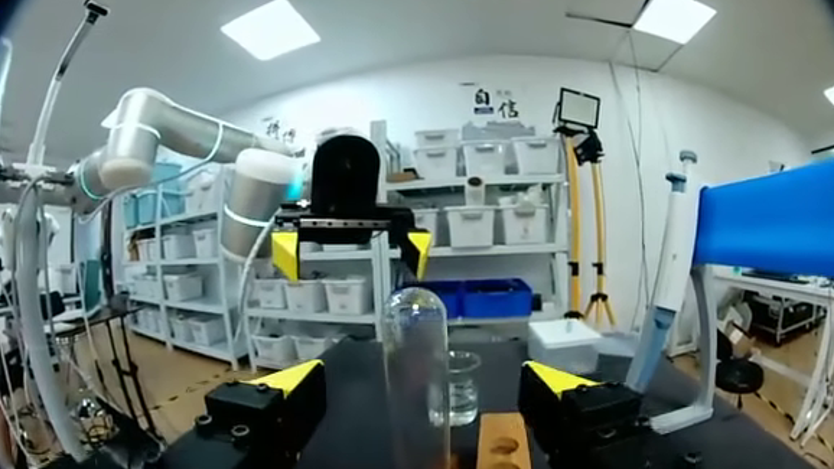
<question>Check whether the width of the small white box at (471, 224) is under 12 cm. (Y/N)</question>
<answer>N</answer>
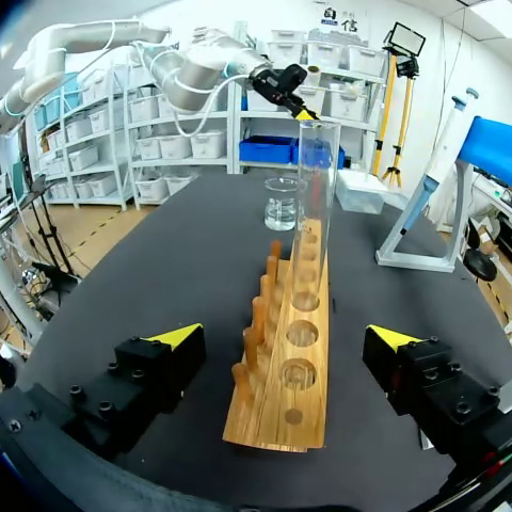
<question>Check whether the width of the test tube is under 0.79 cm. (Y/N)</question>
<answer>N</answer>
